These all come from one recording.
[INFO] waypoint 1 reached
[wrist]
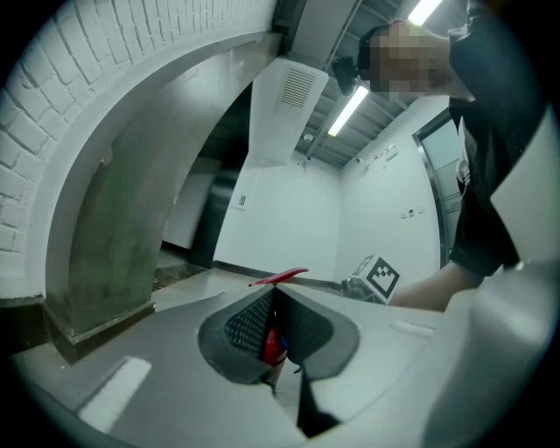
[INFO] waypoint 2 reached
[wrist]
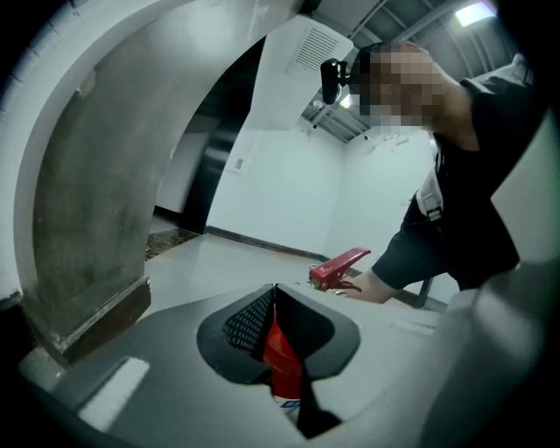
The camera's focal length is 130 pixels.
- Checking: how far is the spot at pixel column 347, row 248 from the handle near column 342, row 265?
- 2.52 metres
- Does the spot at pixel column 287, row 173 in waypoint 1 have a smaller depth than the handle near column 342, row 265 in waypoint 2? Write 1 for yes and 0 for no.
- 0
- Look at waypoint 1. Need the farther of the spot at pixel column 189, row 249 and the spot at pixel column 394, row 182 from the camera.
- The spot at pixel column 189, row 249
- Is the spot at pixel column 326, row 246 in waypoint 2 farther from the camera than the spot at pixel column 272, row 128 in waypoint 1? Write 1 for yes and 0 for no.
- 1
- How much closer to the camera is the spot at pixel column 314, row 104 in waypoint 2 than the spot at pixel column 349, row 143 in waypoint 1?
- 0.58 metres
